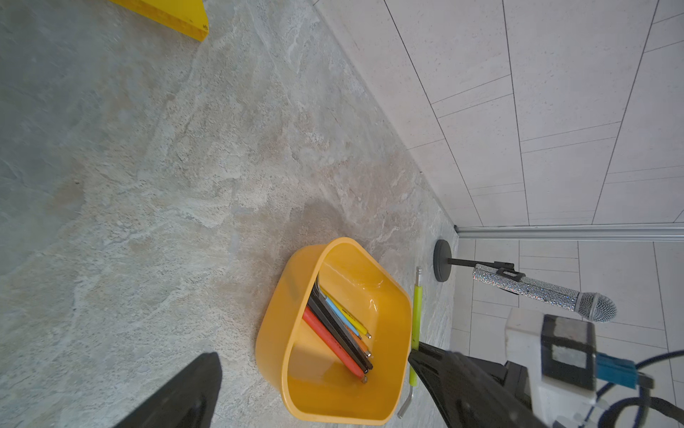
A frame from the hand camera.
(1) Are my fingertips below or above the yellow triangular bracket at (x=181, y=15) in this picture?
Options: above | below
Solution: below
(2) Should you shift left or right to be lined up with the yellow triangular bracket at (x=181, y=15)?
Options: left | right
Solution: left
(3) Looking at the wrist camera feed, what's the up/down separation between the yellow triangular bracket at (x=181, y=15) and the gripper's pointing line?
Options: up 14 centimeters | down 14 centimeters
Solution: up 14 centimeters
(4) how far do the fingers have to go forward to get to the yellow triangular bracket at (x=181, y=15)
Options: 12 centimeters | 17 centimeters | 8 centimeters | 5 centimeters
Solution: 17 centimeters
